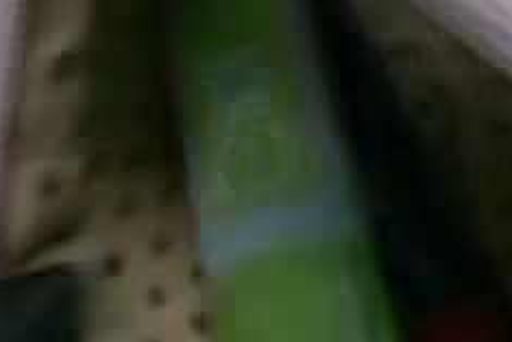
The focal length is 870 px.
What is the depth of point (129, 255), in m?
0.115
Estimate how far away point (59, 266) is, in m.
0.106
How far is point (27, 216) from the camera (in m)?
0.103
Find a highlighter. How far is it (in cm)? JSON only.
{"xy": [282, 310], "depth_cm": 10.8}
